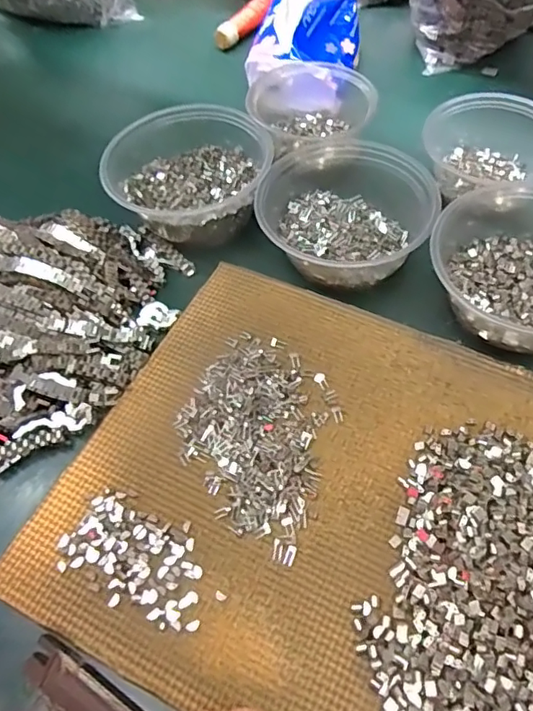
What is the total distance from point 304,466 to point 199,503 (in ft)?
0.219

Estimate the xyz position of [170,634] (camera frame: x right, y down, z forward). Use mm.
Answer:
(-49, 147, 314)

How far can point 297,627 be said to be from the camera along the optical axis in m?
0.309

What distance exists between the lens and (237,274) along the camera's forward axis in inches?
17.61

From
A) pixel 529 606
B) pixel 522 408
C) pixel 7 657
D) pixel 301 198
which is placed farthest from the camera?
pixel 301 198

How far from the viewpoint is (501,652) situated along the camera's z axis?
0.935 ft

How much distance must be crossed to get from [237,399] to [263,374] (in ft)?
0.085

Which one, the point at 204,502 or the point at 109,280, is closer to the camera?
the point at 204,502

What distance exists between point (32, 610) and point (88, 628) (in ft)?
0.112

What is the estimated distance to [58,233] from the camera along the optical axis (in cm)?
43.6

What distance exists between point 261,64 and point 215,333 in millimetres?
287

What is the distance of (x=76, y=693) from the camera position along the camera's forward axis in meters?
0.301

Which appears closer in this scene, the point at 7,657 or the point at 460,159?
the point at 7,657

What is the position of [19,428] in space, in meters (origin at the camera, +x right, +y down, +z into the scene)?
(-0.159, 0.046, 0.383)

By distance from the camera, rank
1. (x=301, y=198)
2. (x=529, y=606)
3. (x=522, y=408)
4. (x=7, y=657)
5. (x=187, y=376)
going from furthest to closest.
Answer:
(x=301, y=198), (x=187, y=376), (x=522, y=408), (x=7, y=657), (x=529, y=606)

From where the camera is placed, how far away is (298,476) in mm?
349

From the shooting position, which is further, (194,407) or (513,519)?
(194,407)

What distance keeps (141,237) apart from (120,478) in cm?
20.9

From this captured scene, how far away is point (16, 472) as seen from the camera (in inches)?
15.26

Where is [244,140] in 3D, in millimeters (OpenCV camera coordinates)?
(-19, -194, 492)

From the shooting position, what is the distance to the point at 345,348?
40.0cm

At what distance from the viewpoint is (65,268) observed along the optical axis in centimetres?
41.8

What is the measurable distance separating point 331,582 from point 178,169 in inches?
14.18
